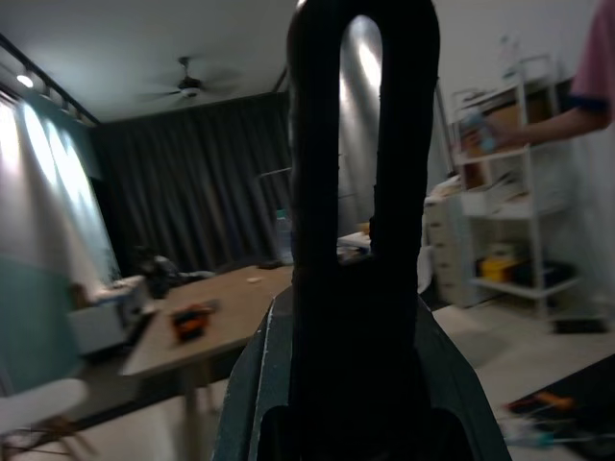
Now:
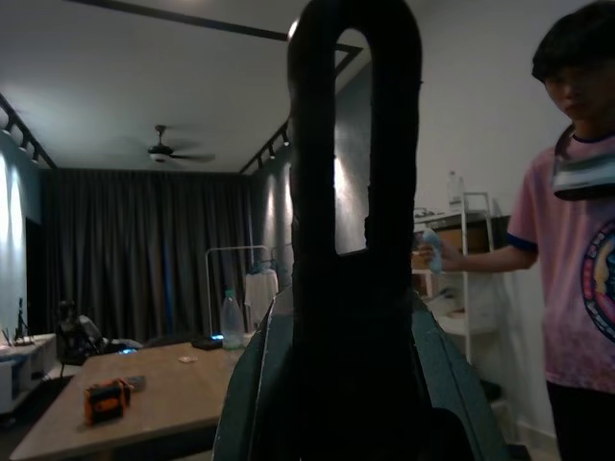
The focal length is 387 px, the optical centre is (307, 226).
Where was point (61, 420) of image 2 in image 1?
[156, 342]
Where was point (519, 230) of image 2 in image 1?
[586, 89]
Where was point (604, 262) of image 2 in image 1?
out of view
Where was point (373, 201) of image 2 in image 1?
on the gripper
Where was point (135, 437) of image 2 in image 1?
[218, 349]
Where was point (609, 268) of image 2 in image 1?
out of view
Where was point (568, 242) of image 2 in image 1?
out of view
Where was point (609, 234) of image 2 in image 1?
out of view
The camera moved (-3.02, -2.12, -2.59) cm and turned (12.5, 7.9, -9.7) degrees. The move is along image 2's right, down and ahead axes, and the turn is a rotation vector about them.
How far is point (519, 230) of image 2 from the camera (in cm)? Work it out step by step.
In image 1: (586, 89)
Lens distortion: small
Without the rotation = (586, 89) rotated by (-12.5, -7.9, 9.7) degrees = (513, 224)
Shift in x = 513 − 519 = -6 px, too small to triangulate
Depth ≈ 115.3 cm
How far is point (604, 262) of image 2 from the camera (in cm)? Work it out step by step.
In image 1: out of view, so can't triangulate
Depth ≈ 84.7 cm
